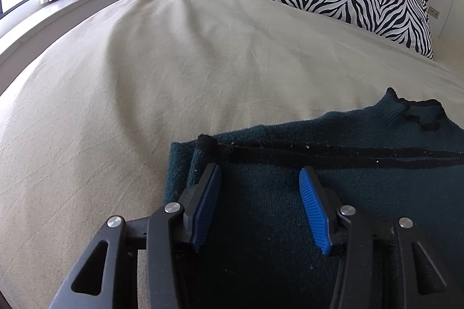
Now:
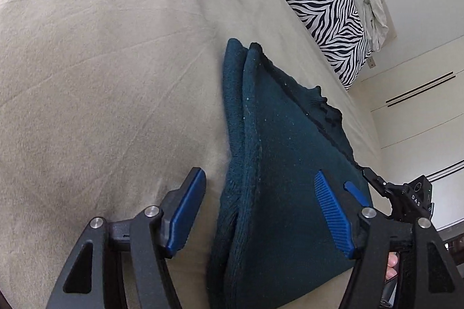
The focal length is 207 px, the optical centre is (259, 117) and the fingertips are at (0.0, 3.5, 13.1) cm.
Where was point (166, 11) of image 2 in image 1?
[79, 156]
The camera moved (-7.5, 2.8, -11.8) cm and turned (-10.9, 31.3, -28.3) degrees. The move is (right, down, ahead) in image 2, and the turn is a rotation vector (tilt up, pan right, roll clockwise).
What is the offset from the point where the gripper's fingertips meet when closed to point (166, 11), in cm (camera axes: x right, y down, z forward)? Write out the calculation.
Match in image 1: (79, 156)
Lens distortion: too large to triangulate
Estimated depth: about 13.8 cm
Right of the camera: about -7.4 cm
Down from the camera: about -8.5 cm
From the fingertips = (right, down, depth) - fingertips = (-7.4, -8.5, 13.8) - (0.0, 3.5, 13.1) = (-7.4, -12.0, 0.7) cm
Is that point where the fingertips would close? no
